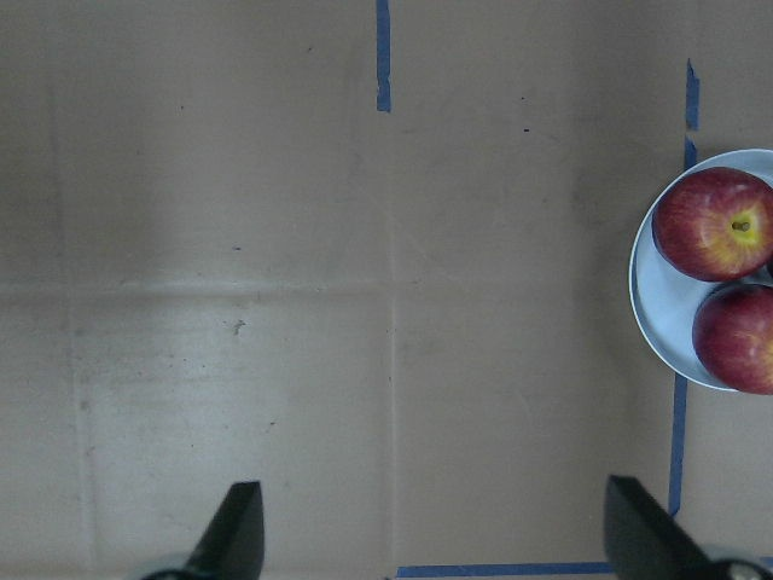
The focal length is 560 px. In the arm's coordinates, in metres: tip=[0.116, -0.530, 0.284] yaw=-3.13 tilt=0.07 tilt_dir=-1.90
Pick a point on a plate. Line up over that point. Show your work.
Plate: pixel (658, 314)
Spot straight below the gripper: (399, 351)
Error right in the image ≈ 0.200 m
Error up in the image ≈ 0.025 m
Image right, in the arm's axes = (cos(yaw), sin(yaw)) = (cos(-3.13), sin(-3.13)) = (-1.000, -0.012)
Image up, in the arm's axes = (-sin(yaw), cos(yaw)) = (0.012, -1.000)
Move = error right × image right + error up × image up = 0.200 × (-1.000, -0.012) + 0.025 × (0.012, -1.000) = (-0.200, -0.027) m
New position = tip + move = (0.116, -0.530) + (-0.200, -0.027) = (-0.084, -0.557) m
Distance to move = √((-0.200)² + (-0.027)²) = 0.202 m
Already lined up (within 0.02 m)? 0.202 ≥ 0.02, so no
